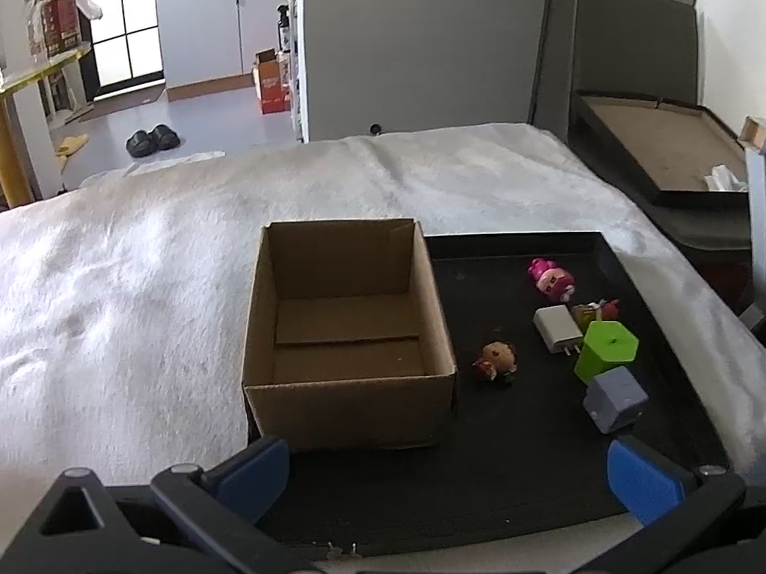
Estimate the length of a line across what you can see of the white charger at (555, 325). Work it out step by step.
Physical size: about 5.3 cm
Endpoints: (546, 307), (570, 352)
Size in pixels = sqrt((570 - 546)^2 + (352 - 307)^2) = 51 px
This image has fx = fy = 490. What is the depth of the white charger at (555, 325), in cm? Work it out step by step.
Distance from the camera = focal length * physical size / size in pixels = 490 * 5.3 / 51 = 50.9 cm
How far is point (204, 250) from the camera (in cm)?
58.4
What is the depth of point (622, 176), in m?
0.825
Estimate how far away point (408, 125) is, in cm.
177.2
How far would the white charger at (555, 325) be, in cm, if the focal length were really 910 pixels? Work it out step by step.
Distance from the camera = focal length * physical size / size in pixels = 910 * 5.3 / 51 = 94.6 cm
